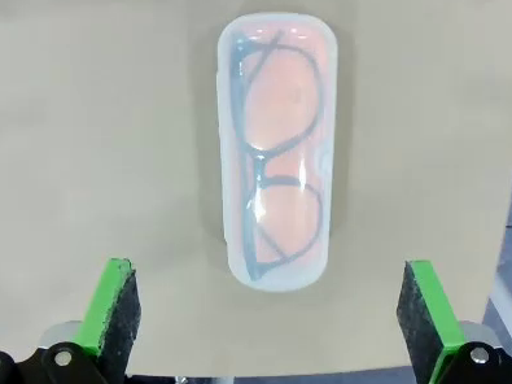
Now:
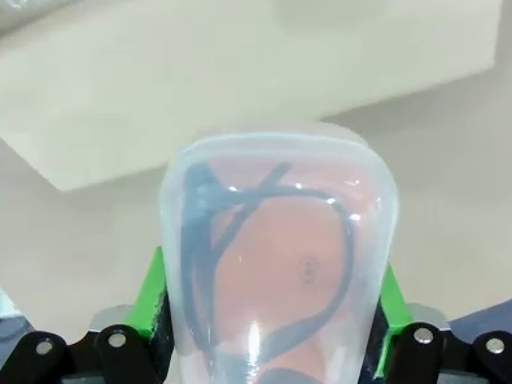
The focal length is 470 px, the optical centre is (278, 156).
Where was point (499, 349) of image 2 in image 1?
on the gripper
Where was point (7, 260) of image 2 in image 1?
out of view
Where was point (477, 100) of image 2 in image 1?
out of view
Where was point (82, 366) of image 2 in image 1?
on the gripper
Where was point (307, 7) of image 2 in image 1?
out of view
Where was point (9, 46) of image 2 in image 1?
out of view
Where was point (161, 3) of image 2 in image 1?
out of view
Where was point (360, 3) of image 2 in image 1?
out of view
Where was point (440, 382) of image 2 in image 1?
on the gripper
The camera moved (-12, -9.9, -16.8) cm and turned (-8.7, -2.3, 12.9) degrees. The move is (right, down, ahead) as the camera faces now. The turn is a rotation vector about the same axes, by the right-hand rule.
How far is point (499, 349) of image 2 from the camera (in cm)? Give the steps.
Match in image 1: it moves with the camera, so can't triangulate
Depth ≈ 9.3 cm
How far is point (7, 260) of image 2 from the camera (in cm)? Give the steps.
Match in image 1: out of view, so can't triangulate
Depth ≈ 43.7 cm
